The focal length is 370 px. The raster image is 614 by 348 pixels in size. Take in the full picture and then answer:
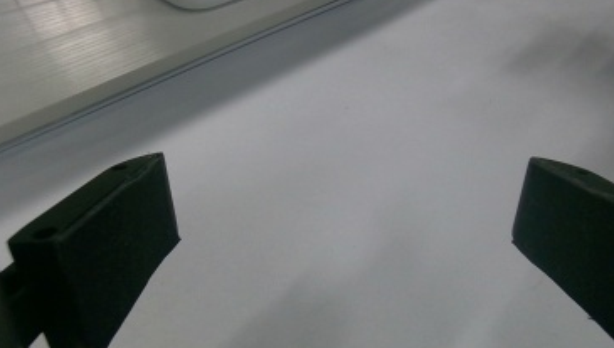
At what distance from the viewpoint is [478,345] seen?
13.2 centimetres

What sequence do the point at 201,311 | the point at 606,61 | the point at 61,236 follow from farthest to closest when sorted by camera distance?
the point at 606,61 > the point at 201,311 > the point at 61,236

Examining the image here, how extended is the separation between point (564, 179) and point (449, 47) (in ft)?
0.699

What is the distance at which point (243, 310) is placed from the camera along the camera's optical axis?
0.461ft

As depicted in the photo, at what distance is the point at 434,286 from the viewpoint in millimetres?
147

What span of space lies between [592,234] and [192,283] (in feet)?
0.435

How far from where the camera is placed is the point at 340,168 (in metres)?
0.187

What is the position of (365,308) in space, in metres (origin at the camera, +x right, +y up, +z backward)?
(0.023, -0.052, -0.141)

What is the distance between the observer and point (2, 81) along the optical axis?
0.206 metres

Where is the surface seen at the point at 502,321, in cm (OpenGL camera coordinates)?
(7.6, -5.7, -13.7)

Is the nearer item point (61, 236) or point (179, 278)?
point (61, 236)

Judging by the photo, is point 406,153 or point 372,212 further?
point 406,153

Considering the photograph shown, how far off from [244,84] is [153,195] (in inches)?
6.16

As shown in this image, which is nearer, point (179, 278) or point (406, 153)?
point (179, 278)

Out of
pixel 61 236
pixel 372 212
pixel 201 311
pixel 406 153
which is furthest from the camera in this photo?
pixel 406 153

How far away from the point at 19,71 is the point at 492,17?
0.332 meters

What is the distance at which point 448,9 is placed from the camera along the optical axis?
11.86 inches

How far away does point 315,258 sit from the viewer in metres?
0.155

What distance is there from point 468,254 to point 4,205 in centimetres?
21.1

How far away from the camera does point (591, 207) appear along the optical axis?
7.1 centimetres

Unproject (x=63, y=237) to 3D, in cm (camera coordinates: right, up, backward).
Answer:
(-4.0, -1.1, -6.2)

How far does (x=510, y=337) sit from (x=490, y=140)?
10.9 cm

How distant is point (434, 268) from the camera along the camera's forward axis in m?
0.152
